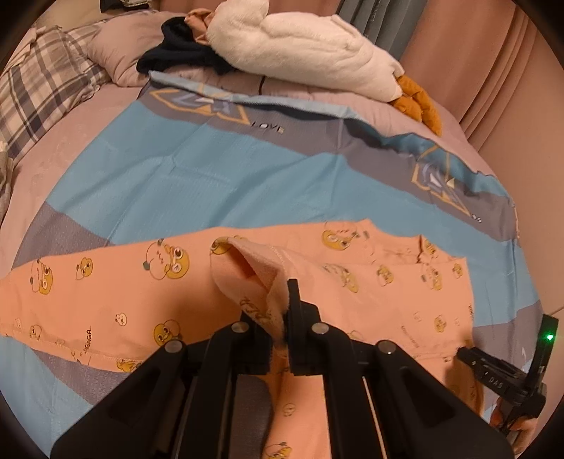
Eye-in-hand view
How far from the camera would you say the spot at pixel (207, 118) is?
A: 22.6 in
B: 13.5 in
B
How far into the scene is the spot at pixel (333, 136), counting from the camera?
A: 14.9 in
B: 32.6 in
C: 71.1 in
A
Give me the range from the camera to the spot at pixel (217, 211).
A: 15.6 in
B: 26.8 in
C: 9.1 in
C
